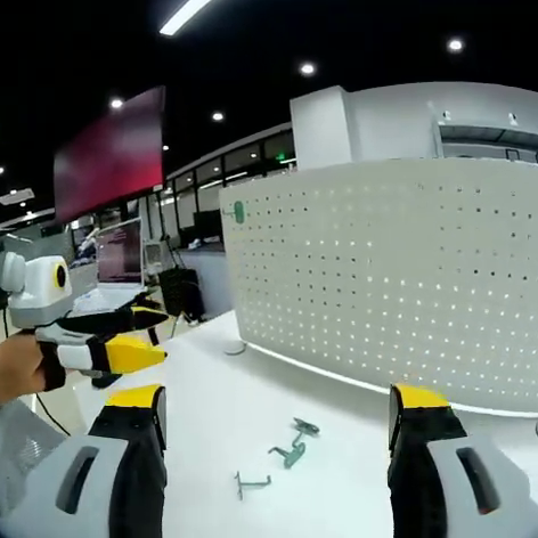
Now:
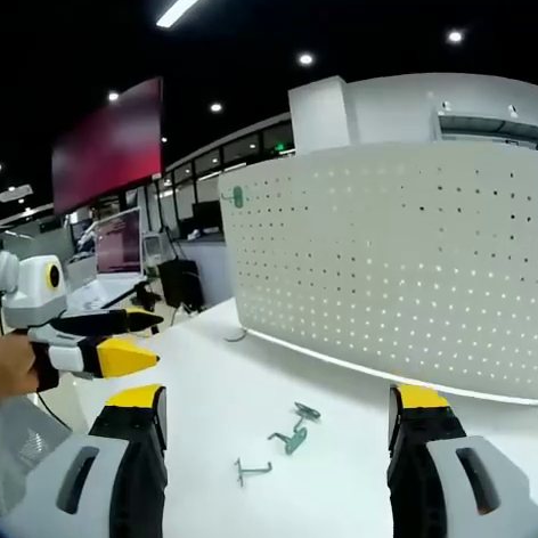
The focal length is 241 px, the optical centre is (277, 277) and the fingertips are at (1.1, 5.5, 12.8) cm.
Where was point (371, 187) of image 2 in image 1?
[371, 204]
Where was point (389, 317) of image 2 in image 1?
[388, 334]
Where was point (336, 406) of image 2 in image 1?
[335, 421]
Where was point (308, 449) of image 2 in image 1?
[307, 463]
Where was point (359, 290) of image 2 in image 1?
[359, 306]
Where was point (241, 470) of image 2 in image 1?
[240, 483]
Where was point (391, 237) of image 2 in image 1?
[391, 255]
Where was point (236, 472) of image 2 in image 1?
[236, 485]
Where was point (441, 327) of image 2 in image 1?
[440, 344]
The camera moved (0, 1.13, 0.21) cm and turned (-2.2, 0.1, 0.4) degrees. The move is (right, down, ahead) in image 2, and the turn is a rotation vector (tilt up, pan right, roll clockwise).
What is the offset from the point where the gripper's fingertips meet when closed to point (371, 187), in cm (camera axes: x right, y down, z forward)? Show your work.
In image 1: (371, 204)
Lens distortion: too large to triangulate
Depth ≈ 29.3 cm
Right of the camera ≈ 12.6 cm
Down from the camera ≈ -12.2 cm
Offset = (right, down, depth) - fingertips = (12.6, -12.2, 29.3) - (1.1, 5.5, 12.8) = (11.5, -17.7, 16.5) cm
Would the fingertips close on that exact spot? no
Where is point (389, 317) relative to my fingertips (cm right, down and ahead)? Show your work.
In image 1: (388, 334)
Lens distortion: too large to triangulate
Depth ≈ 33.3 cm
Right of the camera ≈ 16.8 cm
Down from the camera ≈ 6.0 cm
Offset = (right, down, depth) - fingertips = (16.8, 6.0, 33.3) - (1.1, 5.5, 12.8) = (15.7, 0.5, 20.5) cm
Would the fingertips close on that exact spot? no
